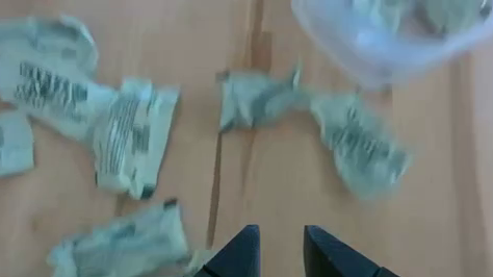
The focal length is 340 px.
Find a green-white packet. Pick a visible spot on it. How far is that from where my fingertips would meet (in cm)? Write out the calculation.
Where the fingertips would meet: at (289, 244), depth ≈ 10.9 cm
Green-white packet: at (100, 258), depth ≈ 14.2 cm
Forward = object depth − fingertip depth = 14.2 − 10.9 = 3.3 cm
Right of the fingertips ≈ -7.6 cm
Down from the fingertips ≈ 1.2 cm
Straight-line distance = √(forward² + right² + down²) = √(3.3² + (-7.6)² + 1.2²) = 8.4 cm
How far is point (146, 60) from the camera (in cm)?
17.0
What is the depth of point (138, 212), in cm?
15.4
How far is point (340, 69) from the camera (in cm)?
17.5
